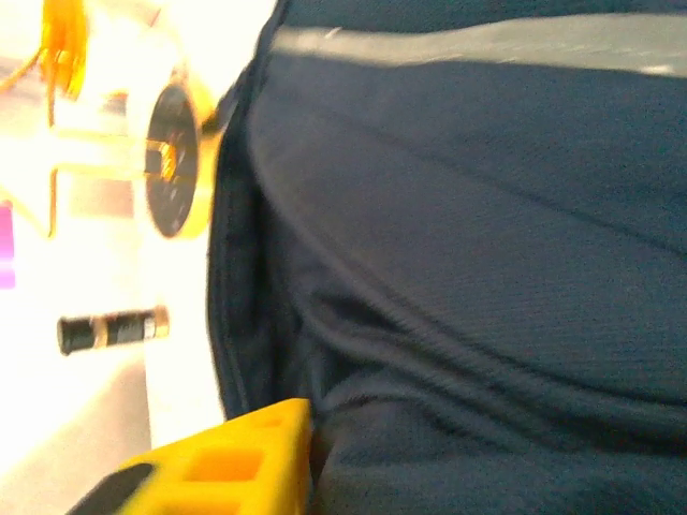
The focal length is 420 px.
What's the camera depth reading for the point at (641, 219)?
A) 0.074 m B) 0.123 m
A)
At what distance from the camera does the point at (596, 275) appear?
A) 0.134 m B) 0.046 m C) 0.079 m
C)
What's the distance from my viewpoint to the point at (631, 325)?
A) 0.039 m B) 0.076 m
B)
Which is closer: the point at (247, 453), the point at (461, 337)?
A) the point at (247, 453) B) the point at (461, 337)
A)
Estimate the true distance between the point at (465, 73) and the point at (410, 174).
0.026 m
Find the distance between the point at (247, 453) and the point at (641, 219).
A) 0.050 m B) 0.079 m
B)
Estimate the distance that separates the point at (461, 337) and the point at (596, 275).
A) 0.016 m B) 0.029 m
B)
